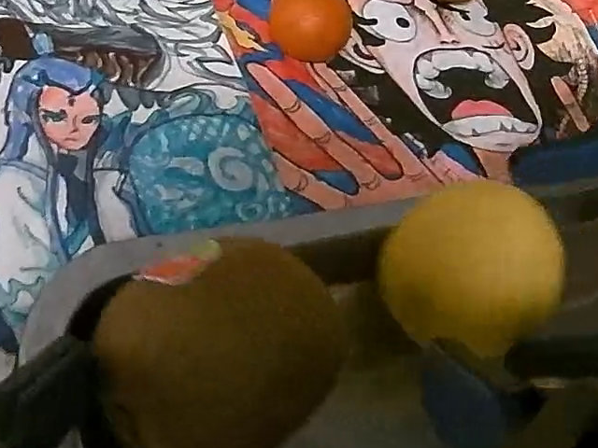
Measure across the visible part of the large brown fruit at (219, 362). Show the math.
Physical span ≈ 5.6 cm
Opposite edges: (110, 411), (338, 310)
Span in the image = √((338 − 110)² + (411 − 310)²) = 249 px
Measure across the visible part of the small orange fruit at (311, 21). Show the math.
Physical span ≈ 3.4 cm
Opposite edges: (268, 13), (352, 29)
Span in the image = √((352 − 268)² + (29 − 13)²) = 86 px
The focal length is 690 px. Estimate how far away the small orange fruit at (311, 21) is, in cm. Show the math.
Distance = focal length × physical span / span in the image = 690 × 3.4 / 86 = 27.3 cm
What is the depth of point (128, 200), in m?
0.214
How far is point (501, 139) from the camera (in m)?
0.299
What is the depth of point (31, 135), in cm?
21.5
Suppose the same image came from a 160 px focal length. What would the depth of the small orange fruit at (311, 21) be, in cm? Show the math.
Distance = focal length × physical span / span in the image = 160 × 3.4 / 86 = 6.3 cm
